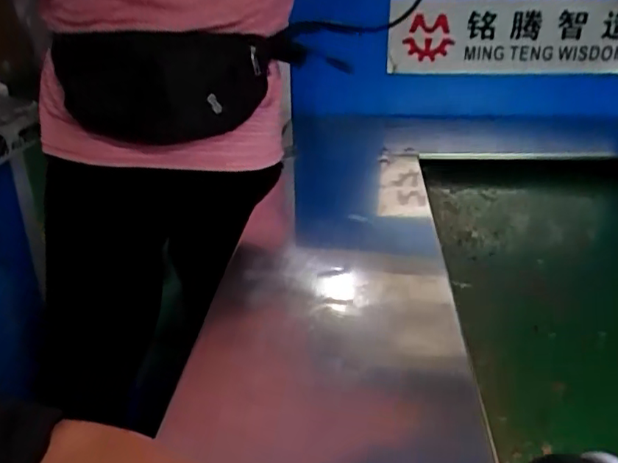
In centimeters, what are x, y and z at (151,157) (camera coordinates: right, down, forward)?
(-20.8, -9.8, 76.1)

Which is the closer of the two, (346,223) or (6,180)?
(6,180)

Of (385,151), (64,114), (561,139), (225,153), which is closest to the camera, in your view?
(64,114)

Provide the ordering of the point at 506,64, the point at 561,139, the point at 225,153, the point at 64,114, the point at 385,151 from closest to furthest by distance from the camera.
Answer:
the point at 64,114 < the point at 225,153 < the point at 385,151 < the point at 506,64 < the point at 561,139

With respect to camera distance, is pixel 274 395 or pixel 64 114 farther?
pixel 274 395

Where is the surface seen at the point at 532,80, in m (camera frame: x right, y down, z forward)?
(0.432, -0.293, 1.111)

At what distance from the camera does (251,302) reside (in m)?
1.024

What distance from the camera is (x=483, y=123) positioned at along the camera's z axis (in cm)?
119.2

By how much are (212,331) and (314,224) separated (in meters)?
0.445

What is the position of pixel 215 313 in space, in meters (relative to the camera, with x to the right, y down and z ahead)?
(-0.172, 0.151, 1.059)

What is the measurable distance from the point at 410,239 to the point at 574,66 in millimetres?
445

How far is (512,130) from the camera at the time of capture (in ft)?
3.968

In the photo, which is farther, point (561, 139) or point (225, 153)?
point (561, 139)

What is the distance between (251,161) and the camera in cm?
81.7

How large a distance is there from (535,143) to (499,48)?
26.9 cm

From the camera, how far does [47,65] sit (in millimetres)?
741

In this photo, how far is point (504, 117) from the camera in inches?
46.32

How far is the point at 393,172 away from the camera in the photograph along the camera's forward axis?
1139 mm

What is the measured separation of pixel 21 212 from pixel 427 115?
0.809 meters

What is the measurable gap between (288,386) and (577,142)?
78.5cm

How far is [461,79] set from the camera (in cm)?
110.1

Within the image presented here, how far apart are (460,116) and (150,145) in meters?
0.659

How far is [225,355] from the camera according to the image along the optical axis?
1096mm
